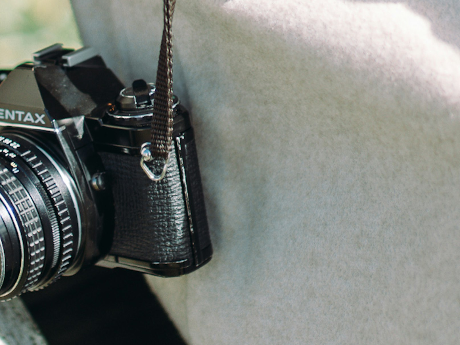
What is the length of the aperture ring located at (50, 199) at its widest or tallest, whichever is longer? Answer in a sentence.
The actual length of the aperture ring located at (50, 199) is close to 6.1 cm.
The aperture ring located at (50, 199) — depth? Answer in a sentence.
The depth at the aperture ring located at (50, 199) is 57.3 cm.
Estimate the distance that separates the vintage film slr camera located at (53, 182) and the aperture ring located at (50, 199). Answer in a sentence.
The straight-line distance between the vintage film slr camera located at (53, 182) and the aperture ring located at (50, 199) is 0.8 cm.
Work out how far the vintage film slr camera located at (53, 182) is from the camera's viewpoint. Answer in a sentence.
The distance between the lens and the vintage film slr camera located at (53, 182) is 57.7 cm.
